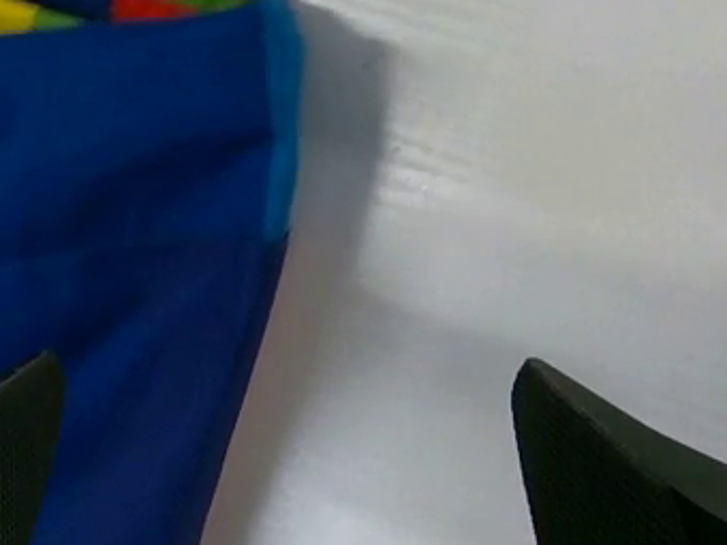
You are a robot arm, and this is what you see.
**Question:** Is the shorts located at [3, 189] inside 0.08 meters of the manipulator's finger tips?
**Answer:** No

